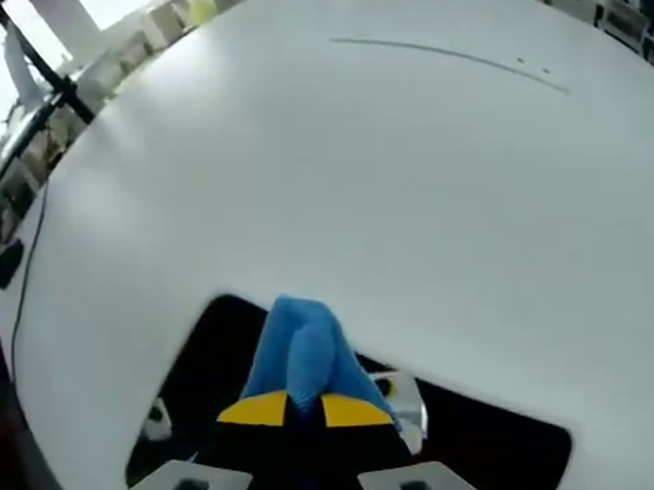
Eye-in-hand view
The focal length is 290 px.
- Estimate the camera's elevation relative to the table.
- 14.6cm.
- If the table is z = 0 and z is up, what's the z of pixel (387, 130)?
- 0.0cm.
